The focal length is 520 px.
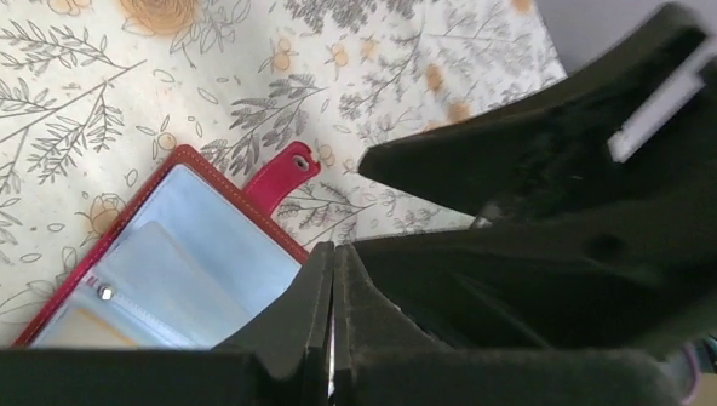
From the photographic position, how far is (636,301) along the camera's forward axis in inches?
5.60

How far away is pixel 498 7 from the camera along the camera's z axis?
47.4cm

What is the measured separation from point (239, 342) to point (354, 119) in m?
0.274

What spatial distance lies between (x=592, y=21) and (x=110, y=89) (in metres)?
0.516

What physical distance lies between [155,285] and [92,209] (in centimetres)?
4.4

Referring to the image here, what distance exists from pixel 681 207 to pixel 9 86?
0.246 metres

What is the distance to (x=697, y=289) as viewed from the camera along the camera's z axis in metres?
0.127

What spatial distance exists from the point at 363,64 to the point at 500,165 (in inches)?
7.09

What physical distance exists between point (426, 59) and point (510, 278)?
0.279 m

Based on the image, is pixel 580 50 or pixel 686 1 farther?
pixel 580 50

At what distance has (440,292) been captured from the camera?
6.42 inches

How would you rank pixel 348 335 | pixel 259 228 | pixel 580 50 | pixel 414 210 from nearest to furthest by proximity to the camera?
pixel 348 335
pixel 259 228
pixel 414 210
pixel 580 50

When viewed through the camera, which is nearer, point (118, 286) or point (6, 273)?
point (6, 273)

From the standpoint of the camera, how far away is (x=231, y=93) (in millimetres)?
283

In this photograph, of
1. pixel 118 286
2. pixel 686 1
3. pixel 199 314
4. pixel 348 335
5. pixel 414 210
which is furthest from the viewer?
pixel 686 1

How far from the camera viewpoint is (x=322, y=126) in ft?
1.059

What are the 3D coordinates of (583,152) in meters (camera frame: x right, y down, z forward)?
(0.081, -0.019, 0.190)

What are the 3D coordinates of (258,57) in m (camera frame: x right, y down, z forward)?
(-0.058, -0.084, 0.297)

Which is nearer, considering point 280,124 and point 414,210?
point 280,124

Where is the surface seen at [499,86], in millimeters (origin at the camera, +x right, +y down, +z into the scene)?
(124, -103, 460)

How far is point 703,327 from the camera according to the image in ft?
0.427

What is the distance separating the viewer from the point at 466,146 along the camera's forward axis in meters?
0.195

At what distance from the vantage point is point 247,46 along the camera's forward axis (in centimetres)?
29.3
